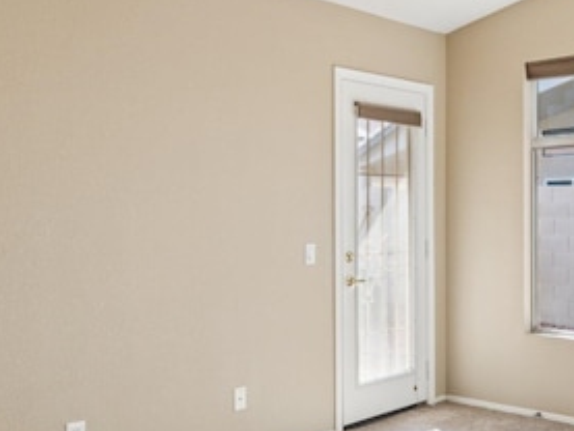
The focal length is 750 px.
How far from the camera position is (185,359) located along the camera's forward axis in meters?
3.78

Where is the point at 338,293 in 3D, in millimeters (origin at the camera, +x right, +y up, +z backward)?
(311, -453, -4409)

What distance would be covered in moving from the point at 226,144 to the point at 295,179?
0.48m

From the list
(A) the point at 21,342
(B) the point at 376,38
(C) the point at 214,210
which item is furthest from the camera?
(B) the point at 376,38

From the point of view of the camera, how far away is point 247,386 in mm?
4008

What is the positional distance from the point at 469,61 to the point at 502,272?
4.70 feet

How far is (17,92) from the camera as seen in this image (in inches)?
129

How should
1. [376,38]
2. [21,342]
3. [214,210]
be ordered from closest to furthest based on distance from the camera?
[21,342], [214,210], [376,38]

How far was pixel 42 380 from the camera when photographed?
3.35 m

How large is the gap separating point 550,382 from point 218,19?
286 centimetres

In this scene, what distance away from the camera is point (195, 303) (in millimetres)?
3817

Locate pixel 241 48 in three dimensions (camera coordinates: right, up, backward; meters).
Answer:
(-0.22, 0.87, -3.99)

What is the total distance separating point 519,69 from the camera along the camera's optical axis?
15.1ft

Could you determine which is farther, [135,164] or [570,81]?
[570,81]

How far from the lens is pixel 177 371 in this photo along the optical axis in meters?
3.74

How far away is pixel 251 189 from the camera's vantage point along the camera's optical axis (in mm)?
4029

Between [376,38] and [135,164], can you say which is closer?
[135,164]

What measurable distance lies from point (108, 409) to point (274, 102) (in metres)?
1.72

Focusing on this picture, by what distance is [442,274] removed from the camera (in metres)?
5.02

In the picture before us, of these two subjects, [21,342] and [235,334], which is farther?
[235,334]

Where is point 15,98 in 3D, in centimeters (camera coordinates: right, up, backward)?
(-106, 47, -328)

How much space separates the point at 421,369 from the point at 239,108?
2.14 metres

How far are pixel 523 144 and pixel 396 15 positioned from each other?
114 centimetres
